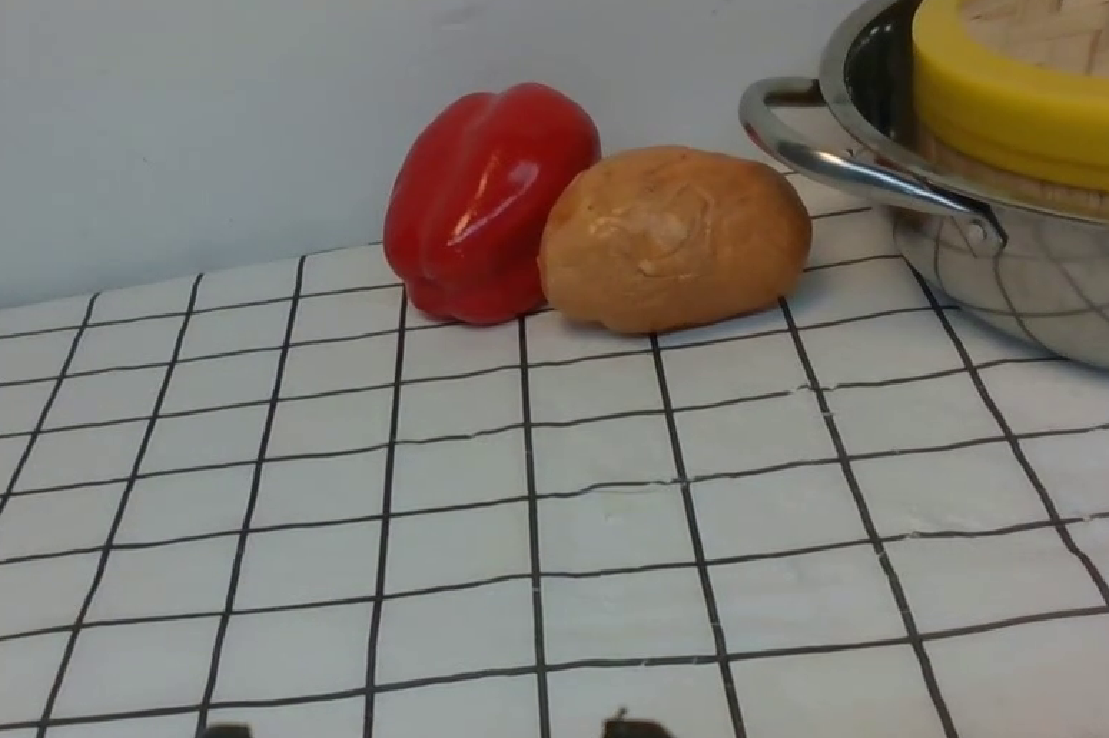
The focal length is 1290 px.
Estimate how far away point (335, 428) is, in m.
0.454
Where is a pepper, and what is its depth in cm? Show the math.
Location: (492, 162)
Edges: (440, 318), (530, 83)
Apparent size = √((530 - 440)² + (318 - 83)²) = 252 px
Physical size ≈ 9.0 cm
Depth = focal length · physical size / apparent size = 1290 · 9.0 / 252 = 46.1 cm
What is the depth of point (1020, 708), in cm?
30.3
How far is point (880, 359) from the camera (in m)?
0.425
